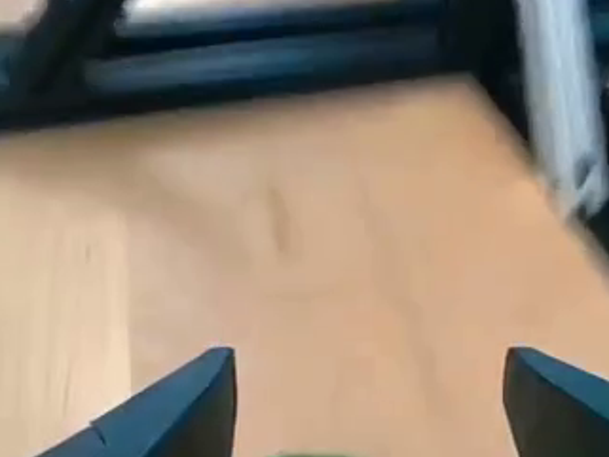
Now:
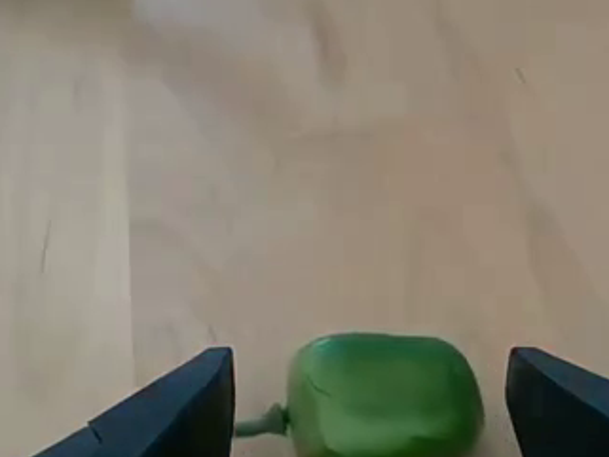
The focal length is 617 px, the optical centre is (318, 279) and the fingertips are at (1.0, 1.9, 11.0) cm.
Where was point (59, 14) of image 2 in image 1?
[78, 186]
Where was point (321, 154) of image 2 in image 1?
[274, 311]
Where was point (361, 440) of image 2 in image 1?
out of view
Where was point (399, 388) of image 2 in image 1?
out of view
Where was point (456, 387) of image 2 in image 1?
out of view
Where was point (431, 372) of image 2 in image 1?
out of view
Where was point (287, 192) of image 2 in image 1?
[248, 340]
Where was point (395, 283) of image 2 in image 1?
[323, 411]
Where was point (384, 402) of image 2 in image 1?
out of view
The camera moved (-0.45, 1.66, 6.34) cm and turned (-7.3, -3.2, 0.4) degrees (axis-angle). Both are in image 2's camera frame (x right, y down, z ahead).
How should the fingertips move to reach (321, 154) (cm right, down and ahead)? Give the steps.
Match in image 1: (274, 311)
Lens distortion: small
With the camera's turn undone = (274, 311) rotated by (7.3, 3.2, -0.4) degrees = (308, 232)
Shift in y = 232 - 154 = 78 px
Pixels from centre = 232 - 279 = -47 px
Depth = (focal length * move down - pixels from centre * move ahead) / shift = (617 * 1.66 - (-47) * 6.34) / 78 = (1024.22 - (-297.98)) / 78 = 1322.2 / 78 = 17.0 cm
Right of the camera = (x - centre x) * depth / focal length = (321 - 318) * 17.0 / 617 = 0.1 cm
Down from the camera = (y - centre y) * depth / focal length = (154 - 279) * 17.0 / 617 = -3.4 cm
Offset = (right, down, depth) - fingertips = (0.1, -3.4, 17.0) - (1.0, 1.9, 11.0) = (-0.9, -5.3, 6.0) cm
Would closing now pinch that exact spot? no
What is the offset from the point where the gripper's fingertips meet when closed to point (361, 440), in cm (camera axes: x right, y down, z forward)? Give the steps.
Match in image 1: out of view, so can't triangulate
Estimated depth: about 9.9 cm
Right of the camera = (x - centre x) * depth / focal length = (361 - 318) * 9.9 / 617 = 0.7 cm
Down from the camera = (y - centre y) * depth / focal length = (440 - 279) * 9.9 / 617 = 2.6 cm
Offset = (right, down, depth) - fingertips = (0.7, 2.6, 9.9) - (1.0, 1.9, 11.0) = (-0.3, 0.7, -1.1) cm
Would closing now pinch that exact spot? yes
